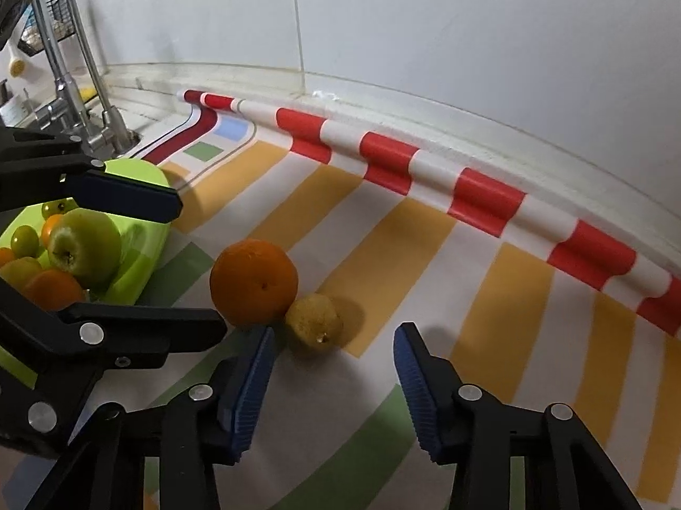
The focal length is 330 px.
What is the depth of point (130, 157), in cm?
28.9
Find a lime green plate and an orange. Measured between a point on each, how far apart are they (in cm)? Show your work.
Lime green plate: pixel (144, 238), depth: about 17.6 cm
Orange: pixel (253, 276), depth: about 13.3 cm
Gap across the image: about 8.4 cm
Depth gap = 17.6 - 13.3 = 4.3 cm
Distance = sqrt(gap across the image^2 + depth gap^2) = sqrt(8.4^2 + 4.3^2) = 9.4 cm
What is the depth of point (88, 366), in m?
0.060
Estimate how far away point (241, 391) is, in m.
0.078
